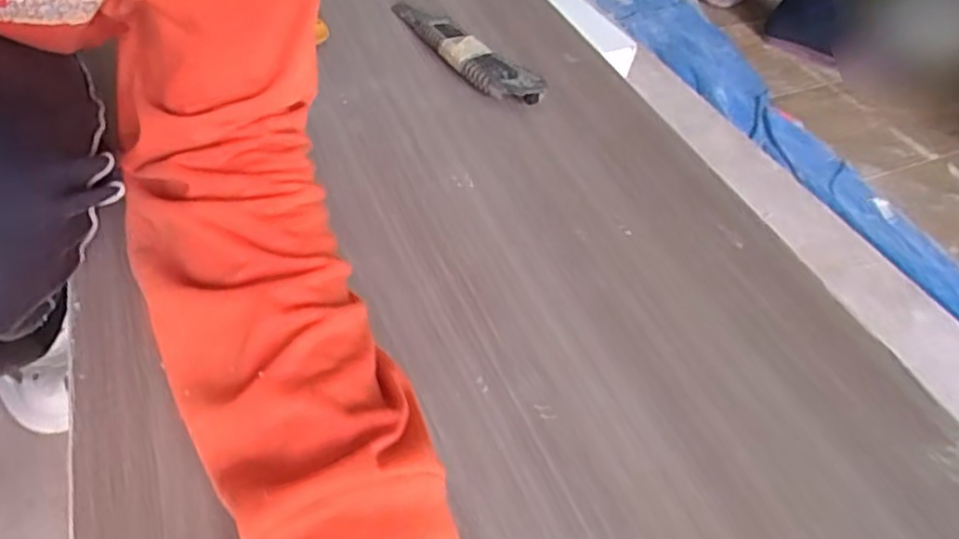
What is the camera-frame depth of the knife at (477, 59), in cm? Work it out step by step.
Opposite edges: (391, 7), (537, 102)
True size across the line of sight ≈ 13.2 cm
Size in the image = √((537 − 391)² + (102 − 7)²) = 174 px
Focal length ≈ 690 px
Distance = focal length × true size ÷ size in the image = 690 × 13.2 ÷ 174 = 52.3 cm
